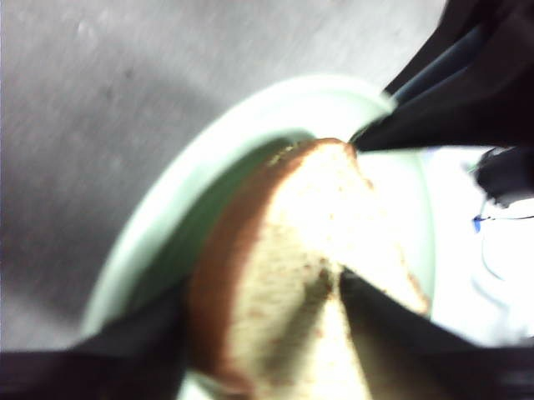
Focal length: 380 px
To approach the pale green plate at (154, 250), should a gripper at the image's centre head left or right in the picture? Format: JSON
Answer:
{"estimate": "left"}
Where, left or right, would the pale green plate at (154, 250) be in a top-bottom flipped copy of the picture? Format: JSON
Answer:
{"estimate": "left"}
